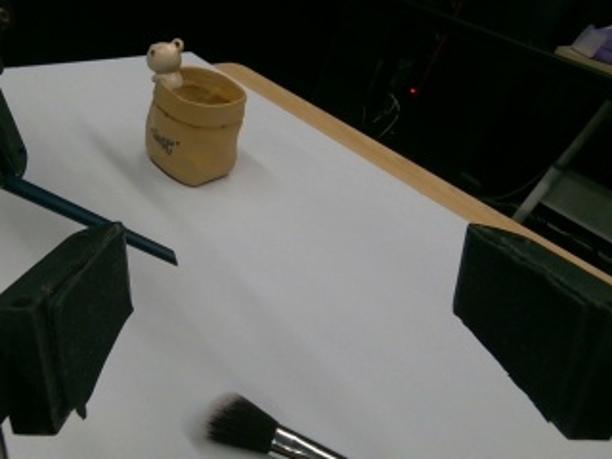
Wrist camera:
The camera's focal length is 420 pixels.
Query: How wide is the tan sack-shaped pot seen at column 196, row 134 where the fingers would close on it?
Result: It measures about 3.2 in.
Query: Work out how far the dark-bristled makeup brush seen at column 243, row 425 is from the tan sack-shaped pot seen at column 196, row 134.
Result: The distance is about 8.6 in.
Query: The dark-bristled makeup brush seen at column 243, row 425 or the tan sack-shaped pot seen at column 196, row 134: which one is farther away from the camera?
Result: Probably the tan sack-shaped pot.
